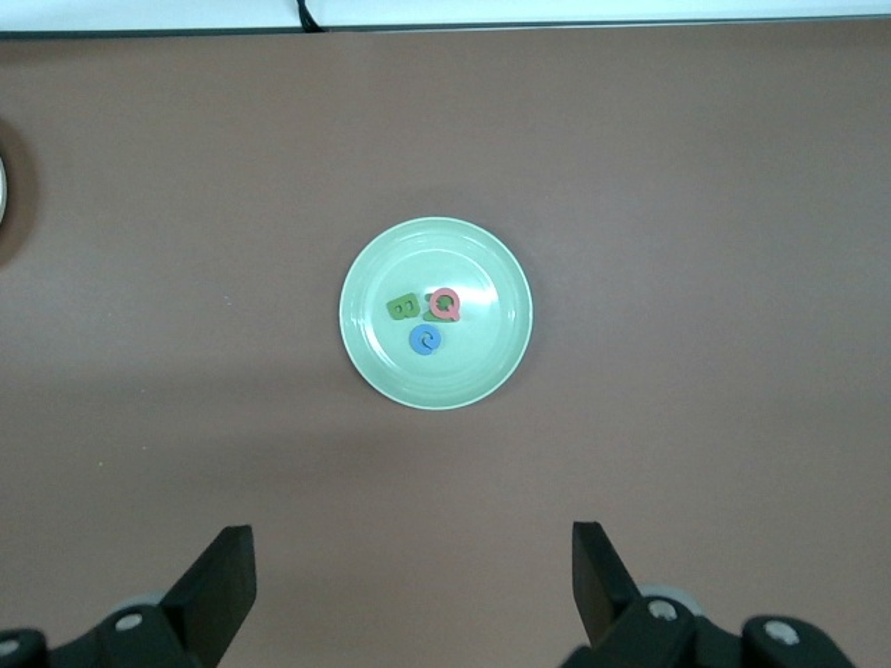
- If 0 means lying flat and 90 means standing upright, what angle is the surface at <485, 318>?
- 2°
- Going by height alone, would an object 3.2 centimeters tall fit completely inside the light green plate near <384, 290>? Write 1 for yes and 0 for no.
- 0
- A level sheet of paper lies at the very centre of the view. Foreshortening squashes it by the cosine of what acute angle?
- 2°
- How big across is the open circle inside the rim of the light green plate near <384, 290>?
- 18.6 centimeters
